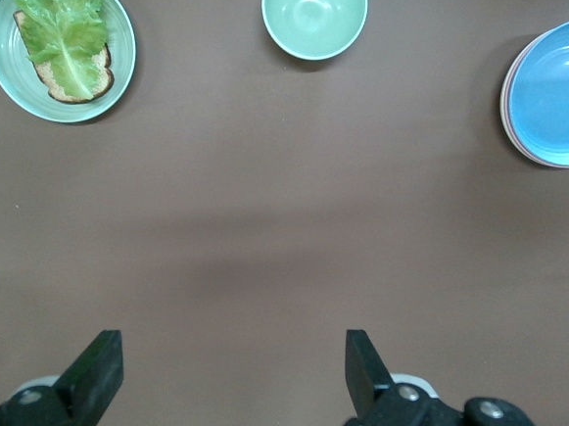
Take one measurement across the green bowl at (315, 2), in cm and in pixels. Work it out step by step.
Real size: about 13.5 cm
Edges: (261, 8), (366, 8)
Size in the image = 366 - 261 = 105 px
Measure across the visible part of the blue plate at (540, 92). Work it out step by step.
Real size: about 15.9 cm
Edges: (538, 41), (538, 157)
Size in the image = 157 - 41 = 116 px
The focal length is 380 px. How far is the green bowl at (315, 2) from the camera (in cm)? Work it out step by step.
Depth = focal length * real size / size in the image = 380 * 13.5 / 105 = 48.9 cm
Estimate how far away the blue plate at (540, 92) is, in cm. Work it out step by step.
Depth = focal length * real size / size in the image = 380 * 15.9 / 116 = 52.1 cm
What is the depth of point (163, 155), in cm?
55.8
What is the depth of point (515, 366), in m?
0.62
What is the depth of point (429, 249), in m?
0.58
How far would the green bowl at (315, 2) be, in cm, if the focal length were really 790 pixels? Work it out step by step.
Depth = focal length * real size / size in the image = 790 * 13.5 / 105 = 101.6 cm
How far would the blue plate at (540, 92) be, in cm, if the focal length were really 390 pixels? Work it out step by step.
Depth = focal length * real size / size in the image = 390 * 15.9 / 116 = 53.5 cm
